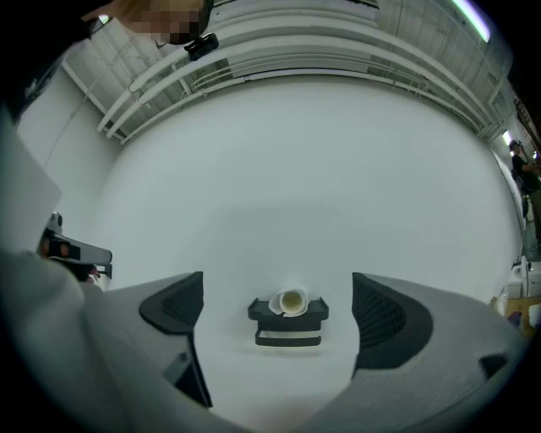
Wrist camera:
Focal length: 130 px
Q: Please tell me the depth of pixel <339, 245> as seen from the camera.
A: 32.0 centimeters or so.
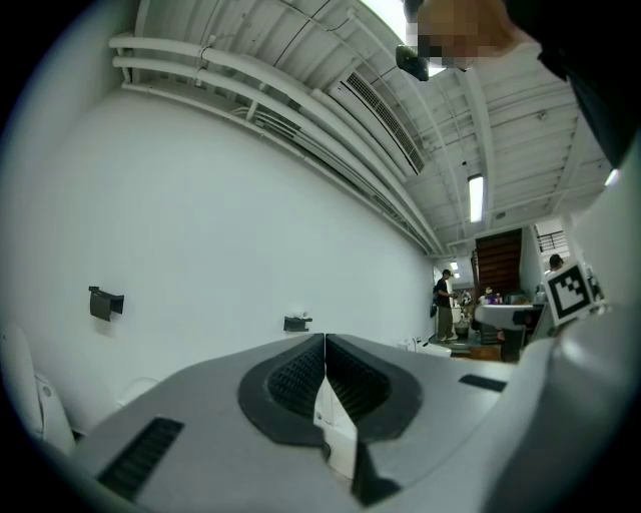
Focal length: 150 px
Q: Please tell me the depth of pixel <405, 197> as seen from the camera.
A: 173.1 centimeters or so.
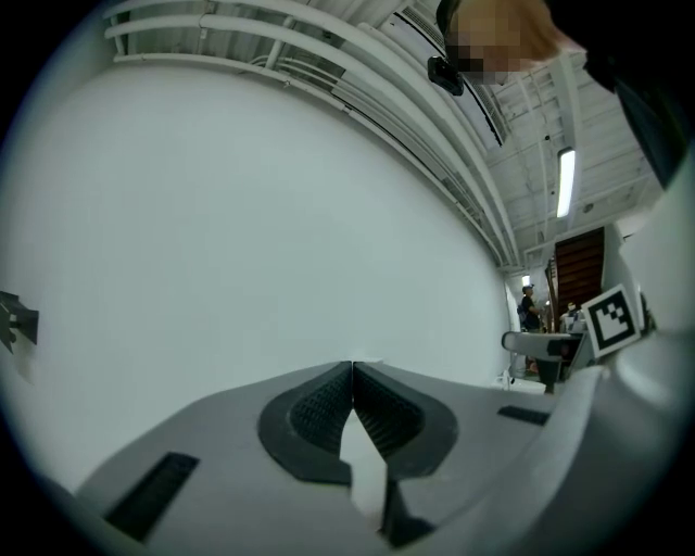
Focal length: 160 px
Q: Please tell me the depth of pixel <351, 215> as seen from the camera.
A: 64.9 centimeters or so.
